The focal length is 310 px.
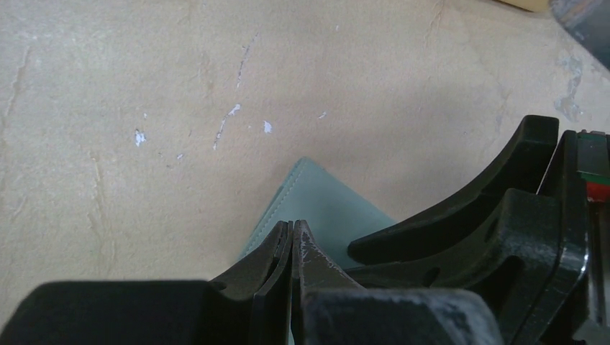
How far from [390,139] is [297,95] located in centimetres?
7.2

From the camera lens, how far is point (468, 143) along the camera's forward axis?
23.8 cm

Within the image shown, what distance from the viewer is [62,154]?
157 mm

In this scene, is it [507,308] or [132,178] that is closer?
[507,308]

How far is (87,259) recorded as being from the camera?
0.528 ft

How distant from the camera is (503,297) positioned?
8.1 cm

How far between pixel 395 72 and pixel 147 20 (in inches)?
6.19

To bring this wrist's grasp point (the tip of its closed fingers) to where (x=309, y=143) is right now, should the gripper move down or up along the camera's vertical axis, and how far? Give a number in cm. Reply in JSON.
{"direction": "up", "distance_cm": 4.5}

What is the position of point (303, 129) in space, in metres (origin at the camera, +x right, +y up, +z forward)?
(-0.004, 0.029, 0.196)

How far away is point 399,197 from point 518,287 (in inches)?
5.71

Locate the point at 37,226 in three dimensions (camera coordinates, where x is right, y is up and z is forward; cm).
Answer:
(-13.7, -2.5, 15.4)

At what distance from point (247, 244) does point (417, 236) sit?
0.098 m

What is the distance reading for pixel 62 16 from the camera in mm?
155

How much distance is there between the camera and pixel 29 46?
0.151m

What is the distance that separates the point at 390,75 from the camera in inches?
8.47

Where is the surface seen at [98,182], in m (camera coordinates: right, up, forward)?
(-0.112, -0.004, 0.162)

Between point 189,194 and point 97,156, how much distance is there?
50 millimetres

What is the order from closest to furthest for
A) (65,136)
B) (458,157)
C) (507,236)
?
(507,236)
(65,136)
(458,157)

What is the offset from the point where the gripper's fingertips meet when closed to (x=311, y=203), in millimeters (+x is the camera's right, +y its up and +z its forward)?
(9, 7, 45)

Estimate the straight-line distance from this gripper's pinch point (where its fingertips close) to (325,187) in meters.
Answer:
0.055

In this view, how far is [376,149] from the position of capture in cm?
21.3

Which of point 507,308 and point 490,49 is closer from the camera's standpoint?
point 507,308

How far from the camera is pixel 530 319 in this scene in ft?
0.263

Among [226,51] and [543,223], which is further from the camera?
[226,51]

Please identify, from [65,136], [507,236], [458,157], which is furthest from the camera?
[458,157]

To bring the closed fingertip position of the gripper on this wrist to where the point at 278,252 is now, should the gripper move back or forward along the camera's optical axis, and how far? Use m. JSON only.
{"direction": "back", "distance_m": 0.050}

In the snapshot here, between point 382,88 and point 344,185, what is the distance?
0.073m
